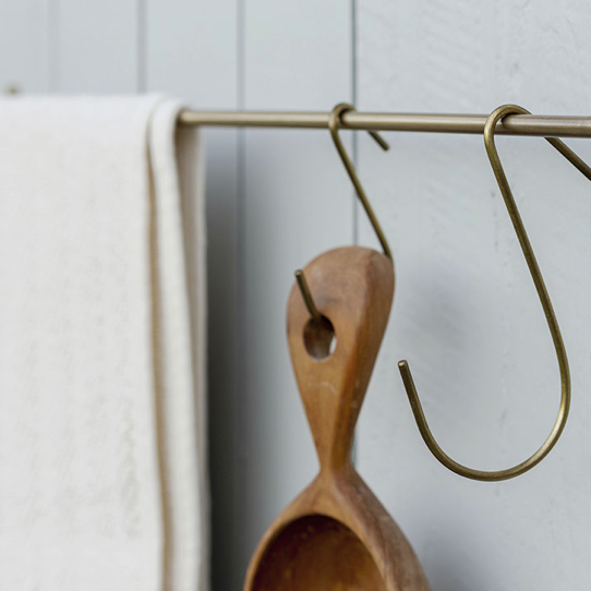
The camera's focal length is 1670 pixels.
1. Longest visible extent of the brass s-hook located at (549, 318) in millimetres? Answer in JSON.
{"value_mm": 97}
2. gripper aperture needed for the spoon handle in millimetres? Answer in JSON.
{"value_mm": 26}
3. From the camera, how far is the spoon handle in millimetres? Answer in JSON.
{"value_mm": 483}
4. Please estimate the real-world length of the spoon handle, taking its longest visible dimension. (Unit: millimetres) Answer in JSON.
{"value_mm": 67}
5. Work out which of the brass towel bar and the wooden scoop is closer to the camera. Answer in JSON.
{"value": "brass towel bar"}
